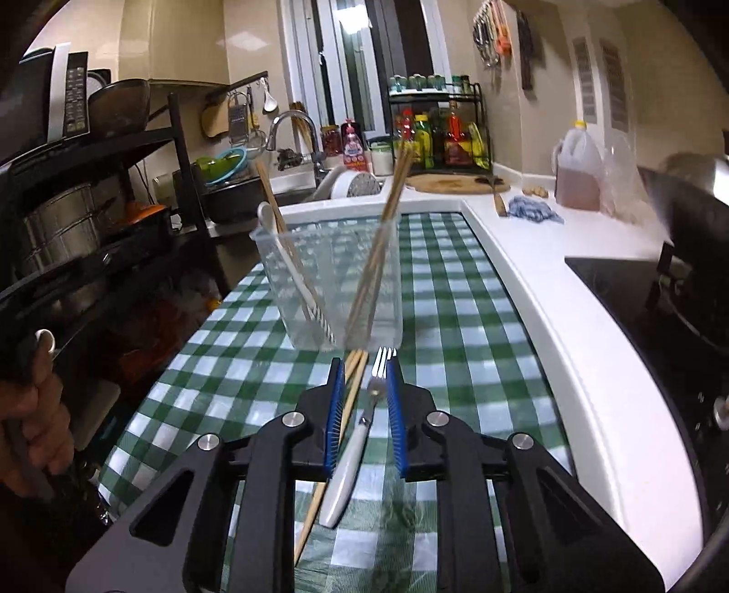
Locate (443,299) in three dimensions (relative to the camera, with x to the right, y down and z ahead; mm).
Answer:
(114, 0, 394)

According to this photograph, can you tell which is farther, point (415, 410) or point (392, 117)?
point (392, 117)

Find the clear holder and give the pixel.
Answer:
[331,283]

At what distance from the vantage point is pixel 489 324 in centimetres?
33.5

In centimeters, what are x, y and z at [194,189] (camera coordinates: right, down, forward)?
(-54.5, -35.0, 73.3)

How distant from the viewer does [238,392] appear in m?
0.289

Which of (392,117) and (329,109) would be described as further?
(329,109)

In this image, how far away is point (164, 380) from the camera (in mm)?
308

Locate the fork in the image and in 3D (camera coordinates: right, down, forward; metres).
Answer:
(353,452), at (-0.009, 0.127, 0.208)

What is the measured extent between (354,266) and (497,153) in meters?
0.959

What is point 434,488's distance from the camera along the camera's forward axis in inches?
7.00

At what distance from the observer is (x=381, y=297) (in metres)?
0.290

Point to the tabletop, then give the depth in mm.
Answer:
(479, 319), 345 mm

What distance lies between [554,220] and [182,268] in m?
1.145

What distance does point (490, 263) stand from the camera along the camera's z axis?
46.8 cm

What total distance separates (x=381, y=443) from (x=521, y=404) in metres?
0.137

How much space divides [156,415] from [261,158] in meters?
1.293

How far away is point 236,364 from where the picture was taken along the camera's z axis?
32.8 cm

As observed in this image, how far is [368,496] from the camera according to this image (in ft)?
0.592

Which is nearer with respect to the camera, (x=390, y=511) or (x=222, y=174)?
(x=390, y=511)
